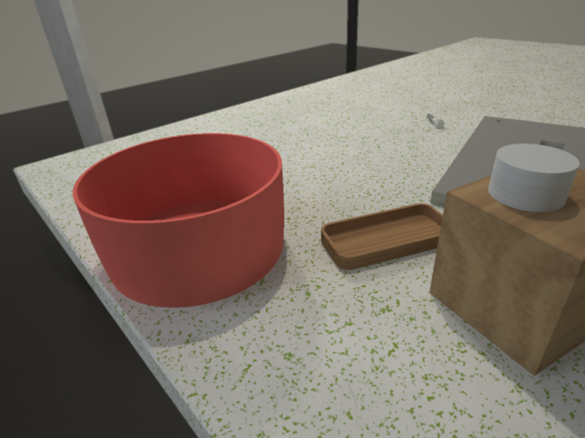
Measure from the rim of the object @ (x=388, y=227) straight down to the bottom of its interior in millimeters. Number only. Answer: 8
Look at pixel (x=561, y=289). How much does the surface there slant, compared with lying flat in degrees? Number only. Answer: 90
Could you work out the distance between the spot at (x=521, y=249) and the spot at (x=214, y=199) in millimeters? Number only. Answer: 229
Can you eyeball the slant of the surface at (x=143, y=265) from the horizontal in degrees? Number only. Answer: 88
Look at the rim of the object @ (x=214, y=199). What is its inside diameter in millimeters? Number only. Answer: 122
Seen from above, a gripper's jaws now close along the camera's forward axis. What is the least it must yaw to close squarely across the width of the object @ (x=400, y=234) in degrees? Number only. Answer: 18
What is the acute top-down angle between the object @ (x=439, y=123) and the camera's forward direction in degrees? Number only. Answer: 5
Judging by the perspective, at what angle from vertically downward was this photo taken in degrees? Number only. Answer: 58
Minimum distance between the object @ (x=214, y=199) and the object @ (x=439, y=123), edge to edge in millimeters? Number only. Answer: 250
